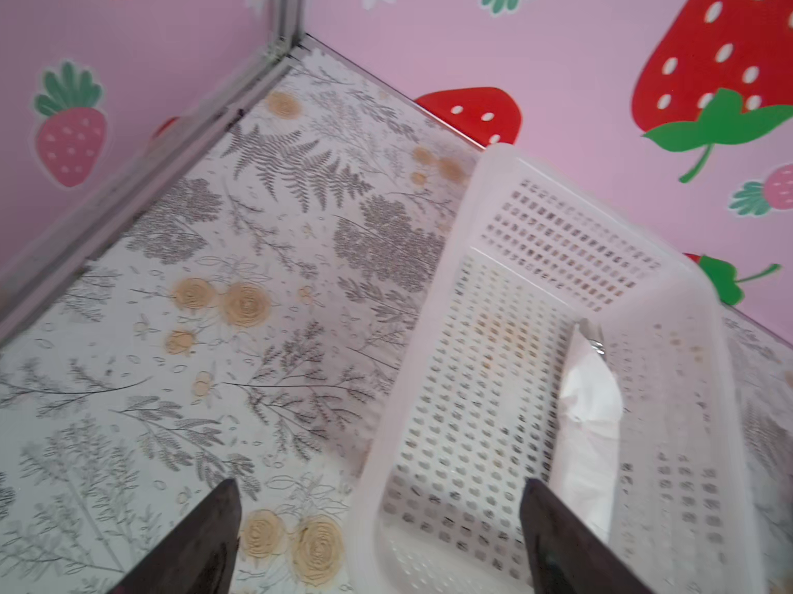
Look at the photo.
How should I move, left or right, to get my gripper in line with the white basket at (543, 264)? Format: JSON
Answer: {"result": "right"}
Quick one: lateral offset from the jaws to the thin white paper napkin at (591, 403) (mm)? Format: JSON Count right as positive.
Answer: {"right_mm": 195}
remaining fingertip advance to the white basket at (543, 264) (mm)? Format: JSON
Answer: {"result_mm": 308}
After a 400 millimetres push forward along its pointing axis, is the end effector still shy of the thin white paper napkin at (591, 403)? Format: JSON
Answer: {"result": false}
